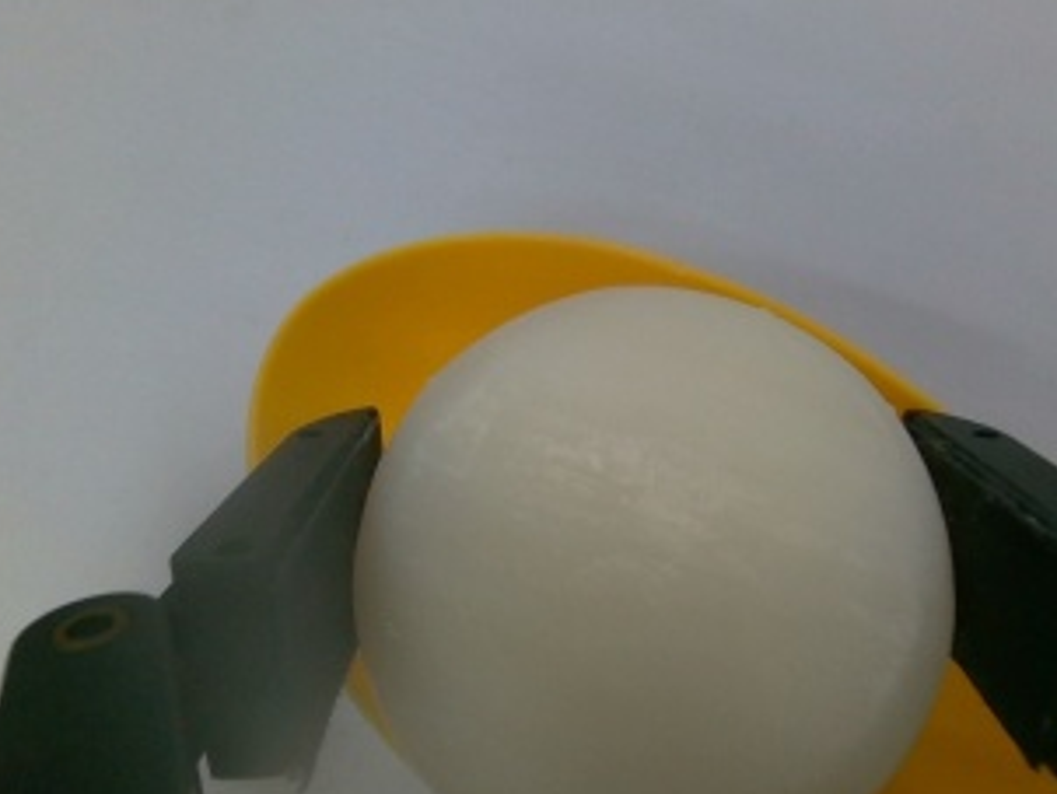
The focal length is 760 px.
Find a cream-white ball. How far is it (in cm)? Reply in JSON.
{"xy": [652, 554], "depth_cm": 6.8}
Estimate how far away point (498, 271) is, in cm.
12.7
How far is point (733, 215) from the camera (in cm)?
17.4
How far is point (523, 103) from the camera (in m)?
0.192
